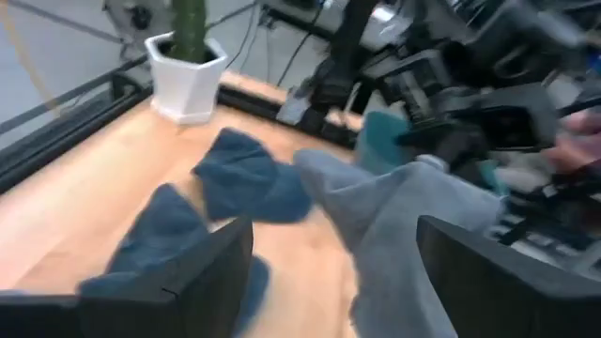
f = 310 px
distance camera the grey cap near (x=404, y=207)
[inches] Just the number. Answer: 6.7
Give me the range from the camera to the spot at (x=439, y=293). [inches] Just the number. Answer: 3.6
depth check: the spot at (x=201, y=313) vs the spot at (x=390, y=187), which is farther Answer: spot at (x=390, y=187)
